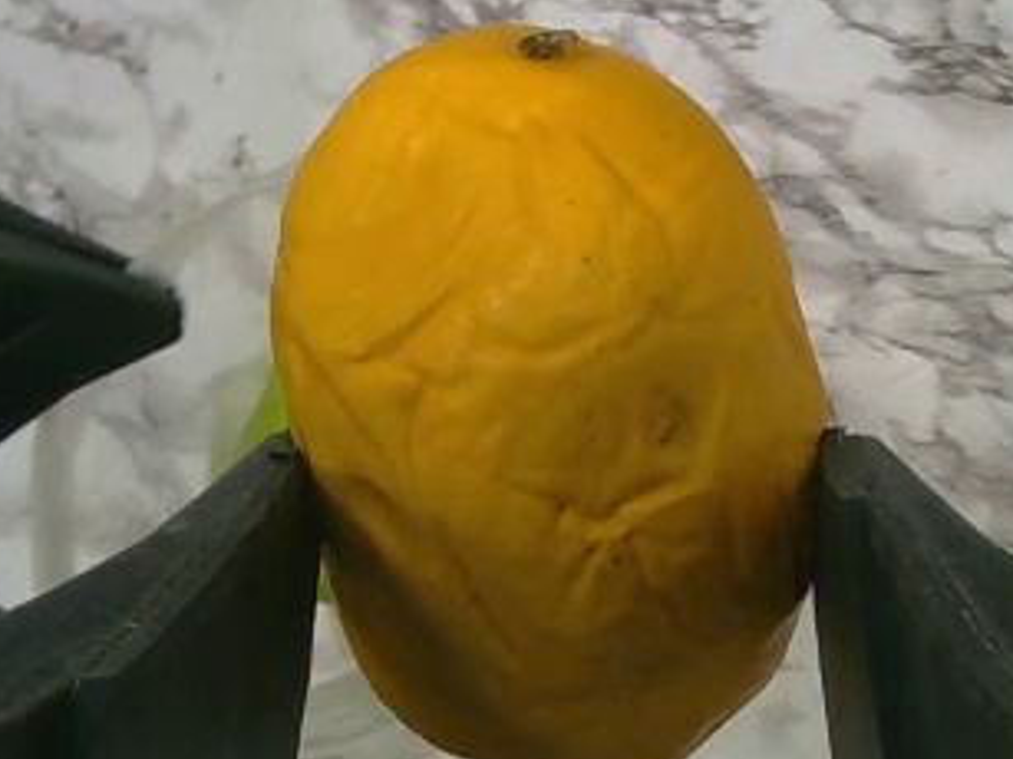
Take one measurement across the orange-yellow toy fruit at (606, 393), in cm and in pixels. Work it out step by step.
Real span ≈ 5.3 cm
Edge pixels: (312, 465), (809, 344)
Apparent span = √((809 - 312)² + (465 - 344)²) = 512 px
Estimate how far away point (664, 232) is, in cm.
12.3
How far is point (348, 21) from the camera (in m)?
0.554
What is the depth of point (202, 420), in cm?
53.1
